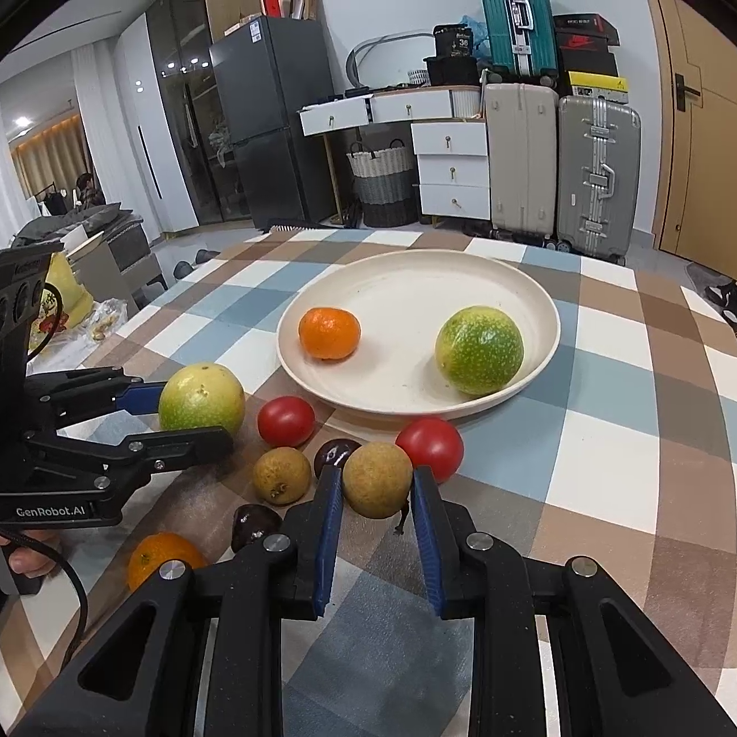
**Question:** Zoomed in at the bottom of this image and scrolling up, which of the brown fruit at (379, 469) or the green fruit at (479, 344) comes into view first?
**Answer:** the brown fruit

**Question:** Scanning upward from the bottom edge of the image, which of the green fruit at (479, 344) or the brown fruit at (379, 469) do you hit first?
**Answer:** the brown fruit

